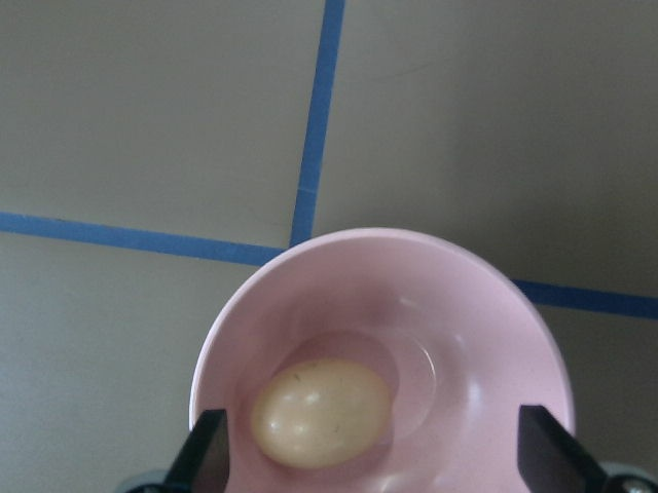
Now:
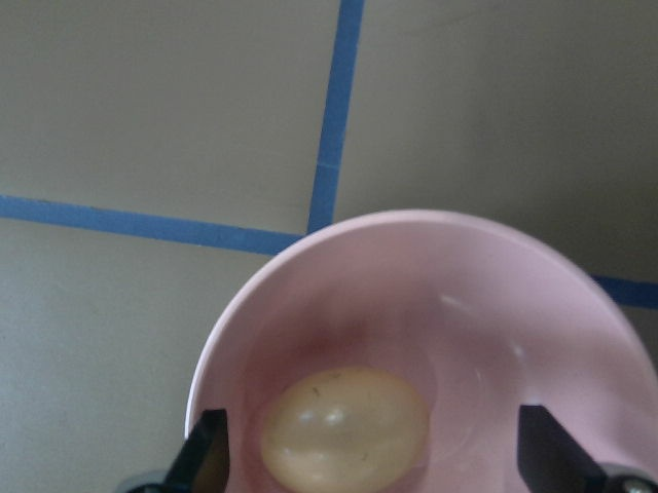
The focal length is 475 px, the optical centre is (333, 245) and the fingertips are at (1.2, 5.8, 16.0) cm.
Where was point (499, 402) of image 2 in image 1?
[450, 389]
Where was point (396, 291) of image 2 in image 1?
[363, 294]
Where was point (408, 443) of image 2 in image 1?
[373, 418]
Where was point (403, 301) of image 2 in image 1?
[370, 303]
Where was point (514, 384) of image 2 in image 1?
[462, 375]
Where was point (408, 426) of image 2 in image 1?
[373, 405]
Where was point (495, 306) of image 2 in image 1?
[444, 307]
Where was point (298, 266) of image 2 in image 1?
[281, 274]
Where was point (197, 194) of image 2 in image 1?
[195, 214]
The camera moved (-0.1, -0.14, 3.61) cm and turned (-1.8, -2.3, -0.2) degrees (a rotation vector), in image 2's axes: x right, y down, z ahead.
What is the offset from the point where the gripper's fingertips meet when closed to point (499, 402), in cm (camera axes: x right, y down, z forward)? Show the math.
Match in image 1: (450, 389)
Lens distortion: small
Without the rotation = (450, 389) rotated by (1.8, 2.3, 0.2) degrees = (469, 375)
Shift in x = 469 − 499 = -30 px
Pixels from centre = 469 − 333 = 136 px
Depth = (focal length × move right − pixels from centre × move ahead) ÷ shift = (475 × (-0.1) − 136 × 3.61) ÷ (-30) = (-47.5 − 490.96) ÷ (-30) = -538.46 ÷ (-30) = 17.9 cm
Right of the camera = (x − centre x) × depth ÷ focal length = (499 − 333) × 17.9 ÷ 475 = 6.3 cm
Down from the camera = (y − centre y) × depth ÷ focal length = (402 − 245) × 17.9 ÷ 475 = 5.9 cm
From the fingertips = (right, down, depth) − fingertips = (6.3, 5.9, 17.9) − (1.2, 5.8, 16.0) = (5.1, 0.1, 1.9) cm
If I closed now, would that point be between the fingertips? no
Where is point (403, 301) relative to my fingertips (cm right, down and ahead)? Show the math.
Match in image 1: (370, 303)
Lens distortion: small
Without the rotation = (370, 303) rotated by (1.8, 2.3, 0.2) degrees = (389, 288)
Shift in x = 389 − 403 = -14 px
Pixels from centre = 389 − 333 = 56 px
Depth = (focal length × move right − pixels from centre × move ahead) ÷ shift = (475 × (-0.1) − 56 × 3.61) ÷ (-14) = (-47.5 − 202.16) ÷ (-14) = -249.66 ÷ (-14) = 17.8 cm
Right of the camera = (x − centre x) × depth ÷ focal length = (403 − 333) × 17.8 ÷ 475 = 2.6 cm
Down from the camera = (y − centre y) × depth ÷ focal length = (301 − 245) × 17.8 ÷ 475 = 2.1 cm
From the fingertips = (right, down, depth) − fingertips = (2.6, 2.1, 17.8) − (1.2, 5.8, 16.0) = (1.4, -3.7, 1.8) cm
If I closed now, would that point be between the fingertips? no
